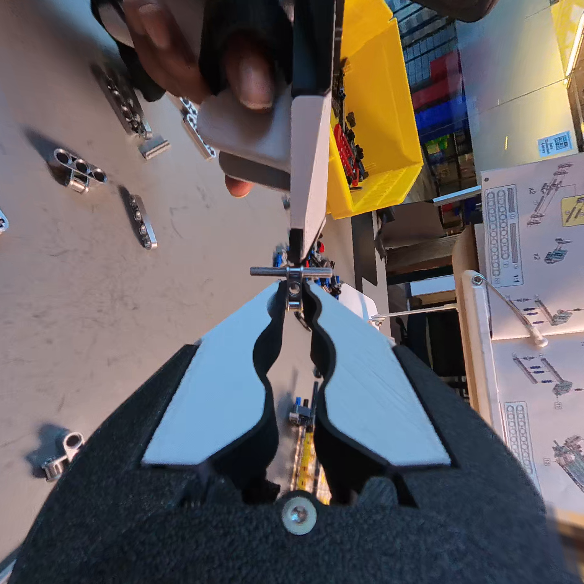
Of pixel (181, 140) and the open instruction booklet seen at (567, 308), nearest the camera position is pixel (181, 140).
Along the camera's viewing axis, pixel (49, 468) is 125 mm out.
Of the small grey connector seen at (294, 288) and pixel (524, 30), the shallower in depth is the small grey connector seen at (294, 288).
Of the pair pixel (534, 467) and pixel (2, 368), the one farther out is pixel (534, 467).
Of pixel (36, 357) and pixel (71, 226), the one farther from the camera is pixel (71, 226).
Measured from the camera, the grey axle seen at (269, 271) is 154 mm away.
